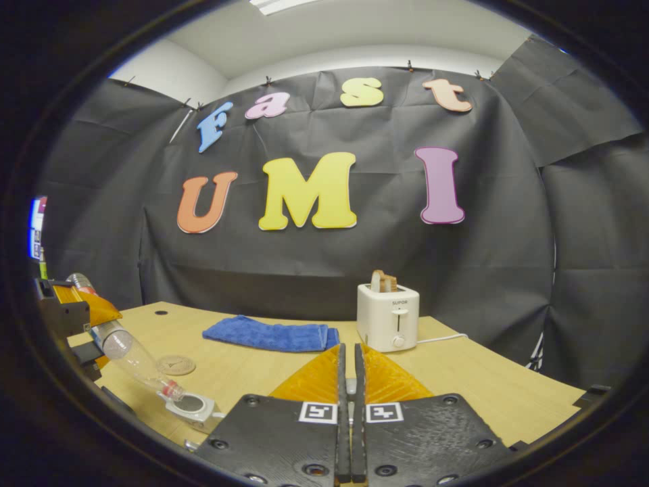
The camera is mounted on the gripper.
Give the 3D distance separating the toaster at [387, 317] and the folded blue towel at [269, 335].
1: 326 millimetres 2: 556 millimetres
1: 326 millimetres

Give the 3D distance separating the spot at [521, 289] and the coaster at [176, 365].
1: 694 millimetres 2: 1049 millimetres
2: 1049 millimetres

Give the 3D distance separating the spot at [421, 249] and the spot at [289, 189].
1: 524 millimetres 2: 1579 millimetres 3: 910 millimetres 4: 302 millimetres
1: 524 millimetres

Give the 3D distance separating the spot at [487, 144] and the spot at [359, 237].
1: 1046 millimetres 2: 396 millimetres 3: 1701 millimetres 4: 644 millimetres
4: 644 millimetres

Give the 3D distance separating the spot at [430, 383] and the spot at [311, 222].
1: 644 millimetres 2: 1256 millimetres 3: 331 millimetres
1: 644 millimetres

The toaster at [387, 317] or the spot at [430, 383], which one's closer?
1: the spot at [430, 383] 2: the toaster at [387, 317]
1: the spot at [430, 383]

